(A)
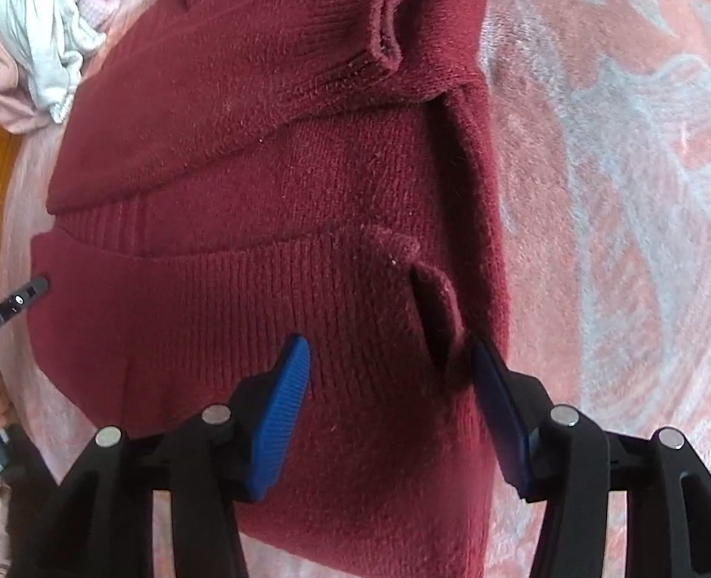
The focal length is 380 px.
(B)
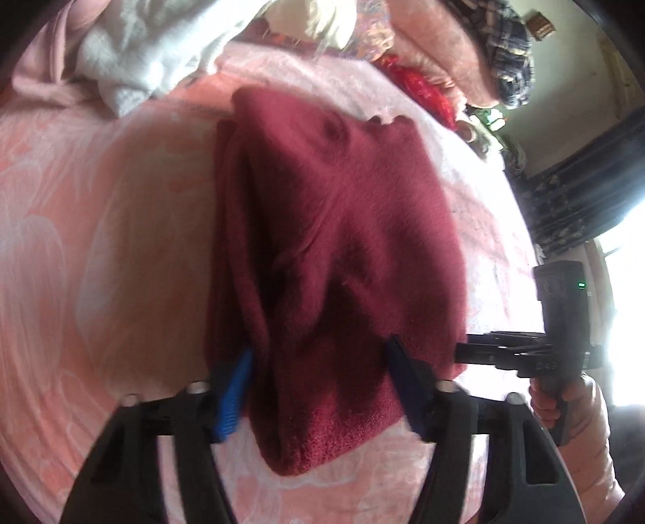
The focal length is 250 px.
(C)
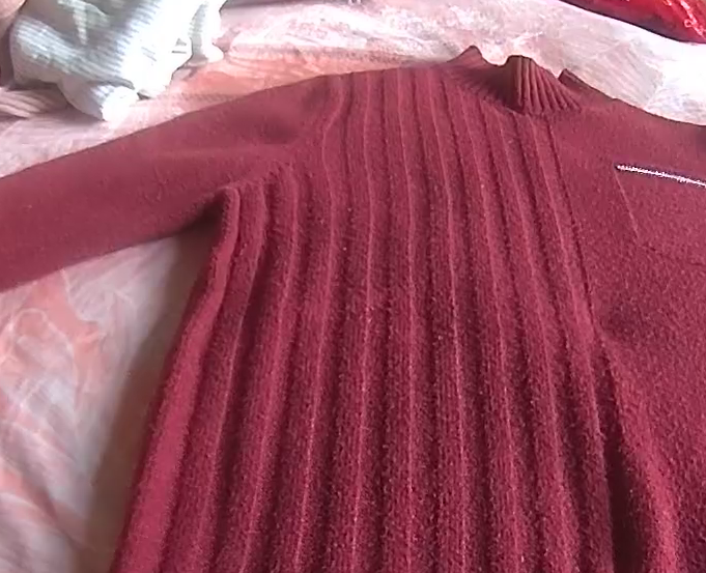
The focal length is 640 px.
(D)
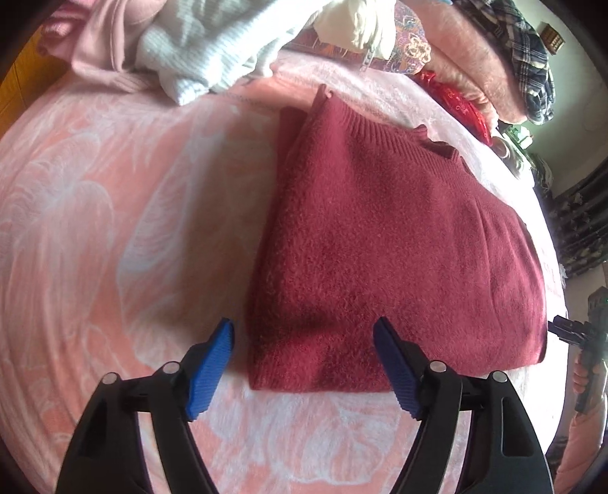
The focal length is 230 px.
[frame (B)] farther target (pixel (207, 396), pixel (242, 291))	Pixel (242, 291).
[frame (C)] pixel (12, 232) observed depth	0.415 m.
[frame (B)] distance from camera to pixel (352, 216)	0.168 m.
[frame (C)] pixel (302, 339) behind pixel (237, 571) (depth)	0.085 m.
